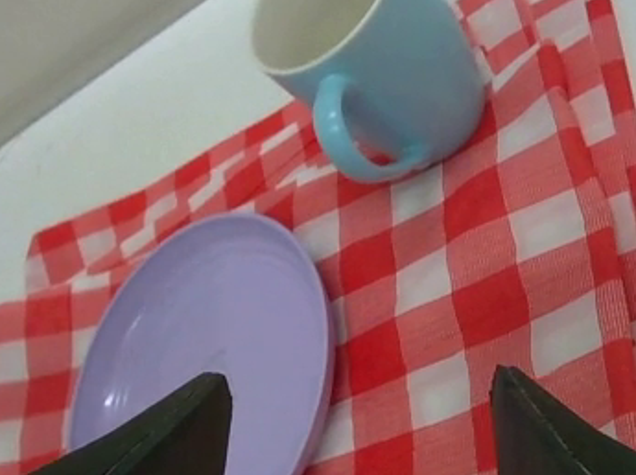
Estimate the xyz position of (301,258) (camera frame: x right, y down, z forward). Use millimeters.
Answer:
(-8, 11, 371)

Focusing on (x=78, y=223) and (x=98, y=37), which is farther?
(x=98, y=37)

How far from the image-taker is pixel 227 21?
0.573m

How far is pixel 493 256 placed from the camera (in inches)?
12.37

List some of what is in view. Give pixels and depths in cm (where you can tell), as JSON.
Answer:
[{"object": "mug", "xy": [373, 39], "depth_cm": 29.4}, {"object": "cloth", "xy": [530, 269], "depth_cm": 29.9}, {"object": "plate", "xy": [207, 361]}]

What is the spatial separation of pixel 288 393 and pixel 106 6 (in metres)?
0.431

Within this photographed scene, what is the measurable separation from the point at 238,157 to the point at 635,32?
0.252 metres

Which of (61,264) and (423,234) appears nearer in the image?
(423,234)

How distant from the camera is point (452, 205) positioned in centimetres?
34.4

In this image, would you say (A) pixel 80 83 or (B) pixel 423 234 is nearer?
(B) pixel 423 234

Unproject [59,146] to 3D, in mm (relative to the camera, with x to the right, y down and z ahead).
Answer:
(-227, -80, 676)

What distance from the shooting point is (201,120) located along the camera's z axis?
538 mm

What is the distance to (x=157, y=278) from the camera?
457 mm

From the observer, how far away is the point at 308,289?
1.249 feet

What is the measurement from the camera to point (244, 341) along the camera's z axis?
403 mm

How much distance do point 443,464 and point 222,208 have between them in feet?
0.784

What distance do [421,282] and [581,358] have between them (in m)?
0.096

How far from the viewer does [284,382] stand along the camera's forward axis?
0.370 m
